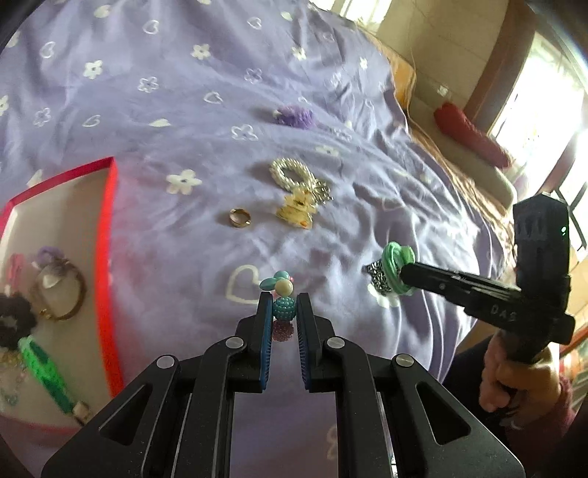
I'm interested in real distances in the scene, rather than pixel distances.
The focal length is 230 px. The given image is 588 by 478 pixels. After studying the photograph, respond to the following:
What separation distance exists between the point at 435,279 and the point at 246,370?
15.3 cm

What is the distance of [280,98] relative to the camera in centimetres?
46.0

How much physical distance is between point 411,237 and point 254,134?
27.7 centimetres

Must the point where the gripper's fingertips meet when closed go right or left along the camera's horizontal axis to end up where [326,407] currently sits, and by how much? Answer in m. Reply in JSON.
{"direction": "right", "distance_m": 0.030}

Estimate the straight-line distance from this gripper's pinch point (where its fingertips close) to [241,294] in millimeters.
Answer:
61

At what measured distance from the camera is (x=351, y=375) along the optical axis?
0.204ft

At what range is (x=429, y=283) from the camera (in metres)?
0.151

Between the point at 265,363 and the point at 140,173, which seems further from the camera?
the point at 140,173

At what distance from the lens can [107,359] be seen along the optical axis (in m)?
0.100

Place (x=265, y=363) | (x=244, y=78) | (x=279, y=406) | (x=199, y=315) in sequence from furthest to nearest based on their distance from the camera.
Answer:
(x=244, y=78)
(x=199, y=315)
(x=279, y=406)
(x=265, y=363)

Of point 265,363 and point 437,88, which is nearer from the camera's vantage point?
point 265,363

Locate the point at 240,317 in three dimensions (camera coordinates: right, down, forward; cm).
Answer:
(-3.3, 5.8, 16.7)

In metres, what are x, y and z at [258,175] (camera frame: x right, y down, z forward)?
(-0.032, -0.085, 0.280)

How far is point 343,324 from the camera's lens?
17.7 cm

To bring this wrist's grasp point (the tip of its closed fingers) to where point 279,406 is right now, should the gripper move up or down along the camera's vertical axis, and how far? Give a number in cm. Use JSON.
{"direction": "down", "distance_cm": 7.4}

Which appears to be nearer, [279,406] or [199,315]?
[279,406]

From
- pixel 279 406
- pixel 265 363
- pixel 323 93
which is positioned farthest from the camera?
pixel 323 93

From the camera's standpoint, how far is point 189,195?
0.769 feet

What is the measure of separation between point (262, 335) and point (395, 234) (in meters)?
0.236

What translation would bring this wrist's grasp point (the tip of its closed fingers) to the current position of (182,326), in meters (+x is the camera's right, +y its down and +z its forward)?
(-0.076, 0.029, 0.020)

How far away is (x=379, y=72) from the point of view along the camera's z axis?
1.878 feet

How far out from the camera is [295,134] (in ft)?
1.220

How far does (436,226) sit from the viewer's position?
30.9cm

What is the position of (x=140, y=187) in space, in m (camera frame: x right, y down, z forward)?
(-0.169, -0.065, 0.225)

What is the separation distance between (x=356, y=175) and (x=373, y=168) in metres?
0.044

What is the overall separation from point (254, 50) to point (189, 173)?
1.264 ft

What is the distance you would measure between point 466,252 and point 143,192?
0.505 metres
